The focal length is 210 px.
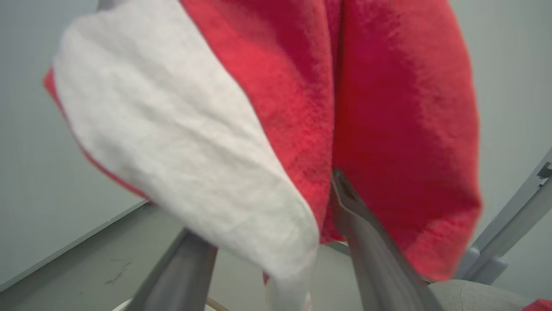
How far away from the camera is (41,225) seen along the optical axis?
44.5 centimetres

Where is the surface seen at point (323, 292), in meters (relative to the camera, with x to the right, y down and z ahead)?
(0.137, 0.399, 0.603)

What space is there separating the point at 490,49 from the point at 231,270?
807mm

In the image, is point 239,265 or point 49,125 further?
point 239,265

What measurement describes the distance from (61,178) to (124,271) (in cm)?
29.3

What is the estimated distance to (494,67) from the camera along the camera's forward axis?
39.4 centimetres

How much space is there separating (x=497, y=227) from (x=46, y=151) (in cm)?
104.2

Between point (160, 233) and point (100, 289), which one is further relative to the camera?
point (160, 233)

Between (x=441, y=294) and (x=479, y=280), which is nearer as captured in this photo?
(x=441, y=294)

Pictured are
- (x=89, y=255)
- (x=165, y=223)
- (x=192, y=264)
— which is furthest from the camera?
(x=165, y=223)

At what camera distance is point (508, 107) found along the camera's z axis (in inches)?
16.07

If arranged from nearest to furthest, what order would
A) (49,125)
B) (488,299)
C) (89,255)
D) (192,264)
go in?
1. (192,264)
2. (488,299)
3. (49,125)
4. (89,255)

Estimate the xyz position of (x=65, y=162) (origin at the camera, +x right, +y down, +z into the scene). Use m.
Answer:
(-0.471, 0.018, 0.453)

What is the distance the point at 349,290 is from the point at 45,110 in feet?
2.840

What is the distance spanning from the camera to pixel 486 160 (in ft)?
1.500

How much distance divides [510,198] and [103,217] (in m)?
1.041

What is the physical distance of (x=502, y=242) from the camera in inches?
19.54

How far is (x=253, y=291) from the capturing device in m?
0.573

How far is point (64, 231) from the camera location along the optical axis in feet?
1.629

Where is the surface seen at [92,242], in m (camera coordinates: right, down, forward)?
(-0.550, 0.263, 0.610)

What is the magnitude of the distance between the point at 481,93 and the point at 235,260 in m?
0.745

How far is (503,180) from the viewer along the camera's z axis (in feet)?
1.491

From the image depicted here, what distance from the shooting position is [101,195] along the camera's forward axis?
0.556m
